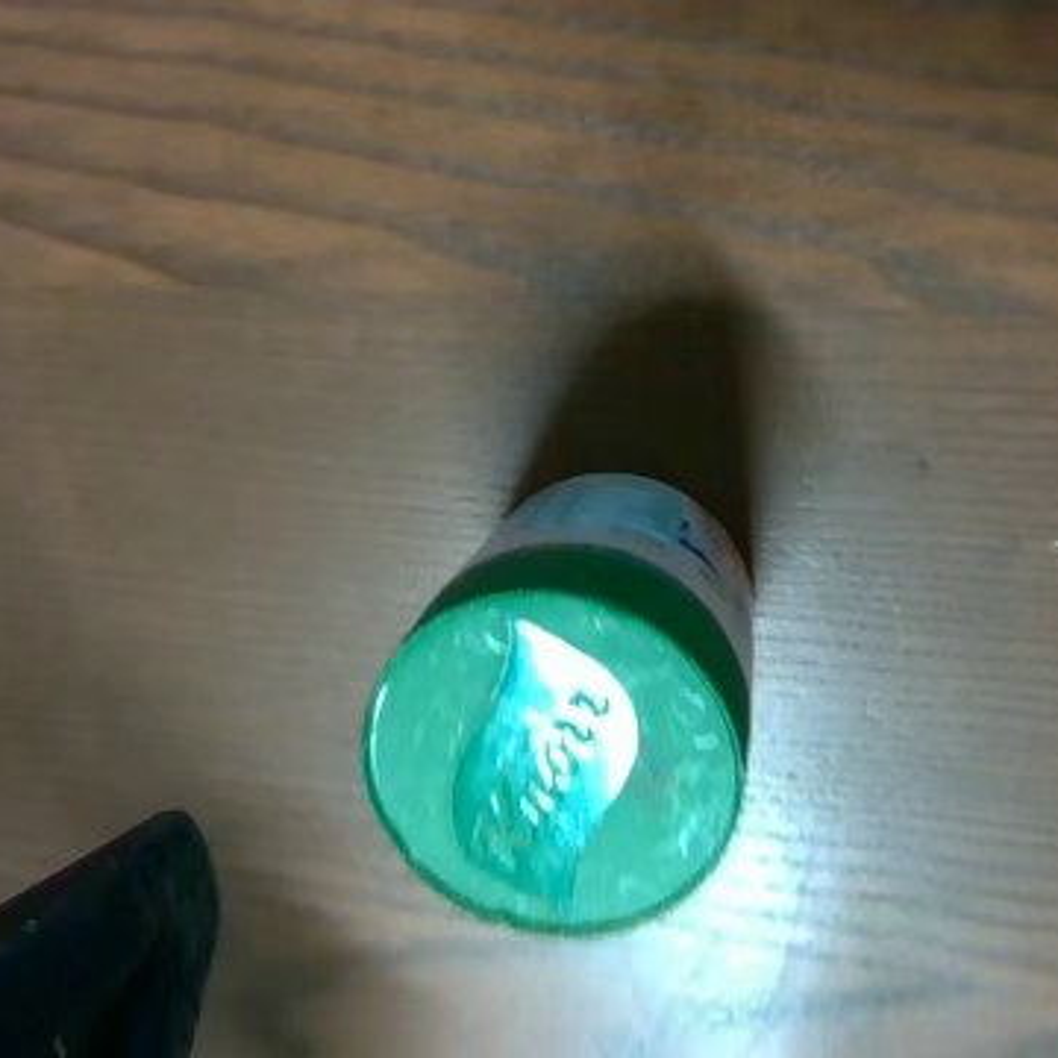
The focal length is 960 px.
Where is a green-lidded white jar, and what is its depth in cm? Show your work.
Location: (556, 724)
Edge pixels: (376, 692), (749, 710)
Apparent size = √((749 − 376)² + (710 − 692)²) = 373 px
True size ≈ 6.3 cm
Depth = focal length × true size / apparent size = 960 × 6.3 / 373 = 16.2 cm
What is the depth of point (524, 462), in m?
0.235
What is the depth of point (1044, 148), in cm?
20.5
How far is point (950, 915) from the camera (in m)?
0.256
